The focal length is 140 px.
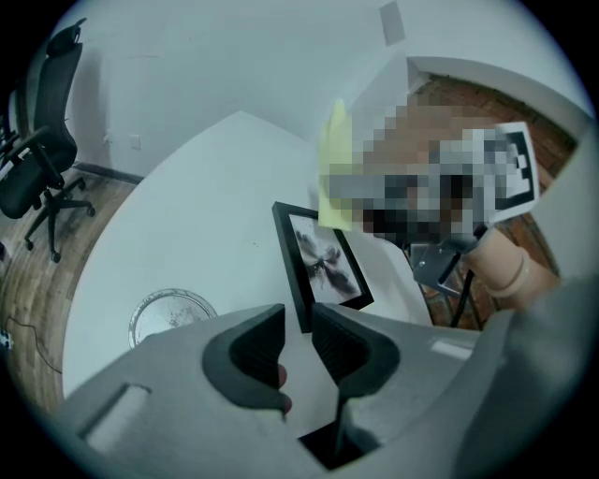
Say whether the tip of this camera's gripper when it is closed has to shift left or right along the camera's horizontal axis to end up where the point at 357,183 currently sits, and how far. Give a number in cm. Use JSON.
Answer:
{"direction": "right", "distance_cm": 4.4}

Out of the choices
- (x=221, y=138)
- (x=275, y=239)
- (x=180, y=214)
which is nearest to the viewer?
(x=180, y=214)

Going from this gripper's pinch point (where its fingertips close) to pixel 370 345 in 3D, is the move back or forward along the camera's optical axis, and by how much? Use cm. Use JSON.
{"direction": "back", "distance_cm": 5.8}

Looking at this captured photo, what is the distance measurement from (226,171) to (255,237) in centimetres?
11.8

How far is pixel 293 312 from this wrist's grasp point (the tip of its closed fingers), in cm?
2.5

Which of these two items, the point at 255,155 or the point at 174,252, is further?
the point at 255,155

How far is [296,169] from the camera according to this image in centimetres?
31.2

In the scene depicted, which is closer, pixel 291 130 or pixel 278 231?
pixel 278 231

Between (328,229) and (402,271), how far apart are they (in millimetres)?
274

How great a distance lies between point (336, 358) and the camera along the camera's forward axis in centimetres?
7.5

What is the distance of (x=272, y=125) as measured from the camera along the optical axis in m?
0.490

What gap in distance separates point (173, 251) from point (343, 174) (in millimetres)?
166

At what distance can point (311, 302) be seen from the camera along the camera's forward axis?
0.126m

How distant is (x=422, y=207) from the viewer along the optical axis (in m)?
0.090

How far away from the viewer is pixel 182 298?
0.267 feet

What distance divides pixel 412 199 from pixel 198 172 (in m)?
0.236

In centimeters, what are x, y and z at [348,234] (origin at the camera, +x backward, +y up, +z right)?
(-26.3, 0.5, 9.6)

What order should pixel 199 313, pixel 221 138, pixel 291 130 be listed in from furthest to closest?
pixel 291 130, pixel 221 138, pixel 199 313

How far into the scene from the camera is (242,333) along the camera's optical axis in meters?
0.062

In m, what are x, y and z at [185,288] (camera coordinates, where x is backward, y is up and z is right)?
(-0.087, -0.039, -0.085)

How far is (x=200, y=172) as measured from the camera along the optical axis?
15.7cm

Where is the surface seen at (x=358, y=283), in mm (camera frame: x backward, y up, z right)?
(-180, -63, 83)

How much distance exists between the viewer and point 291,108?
51.2 centimetres

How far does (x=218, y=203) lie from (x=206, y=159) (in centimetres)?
9.7

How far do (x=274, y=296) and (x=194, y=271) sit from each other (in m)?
0.072

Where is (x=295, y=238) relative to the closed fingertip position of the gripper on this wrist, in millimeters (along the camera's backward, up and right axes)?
(-53, 52, -12)

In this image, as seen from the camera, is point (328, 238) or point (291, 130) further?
point (291, 130)
